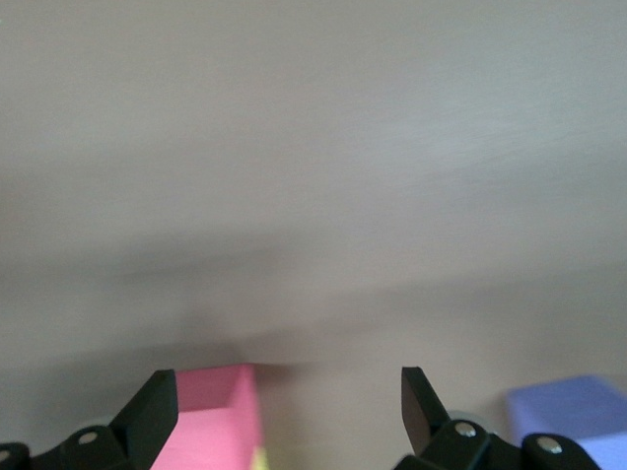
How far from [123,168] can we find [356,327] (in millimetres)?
193

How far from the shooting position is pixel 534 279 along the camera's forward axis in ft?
0.857

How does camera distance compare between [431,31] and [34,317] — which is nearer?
[431,31]

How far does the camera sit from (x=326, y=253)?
26.1cm

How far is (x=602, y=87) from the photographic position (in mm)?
247

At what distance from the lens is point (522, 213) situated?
25.5cm

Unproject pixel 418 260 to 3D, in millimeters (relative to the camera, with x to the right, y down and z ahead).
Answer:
(72, 18, 260)

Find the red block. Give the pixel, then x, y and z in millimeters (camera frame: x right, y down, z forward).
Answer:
(209, 417), at (-58, 103, 213)

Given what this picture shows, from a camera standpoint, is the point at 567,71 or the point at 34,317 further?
the point at 34,317

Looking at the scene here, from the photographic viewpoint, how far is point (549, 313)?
0.264 m

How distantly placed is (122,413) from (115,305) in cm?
17.2

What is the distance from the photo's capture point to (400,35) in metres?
0.246

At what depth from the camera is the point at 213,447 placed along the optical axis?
216 millimetres

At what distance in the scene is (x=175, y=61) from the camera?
25.0cm

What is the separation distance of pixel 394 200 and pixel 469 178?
51 millimetres

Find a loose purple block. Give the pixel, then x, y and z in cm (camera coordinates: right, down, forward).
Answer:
(569, 417), at (15.7, 11.2, 23.1)

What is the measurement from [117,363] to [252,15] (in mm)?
257

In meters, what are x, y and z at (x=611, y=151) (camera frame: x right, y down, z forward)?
(0.199, -0.056, 0.251)
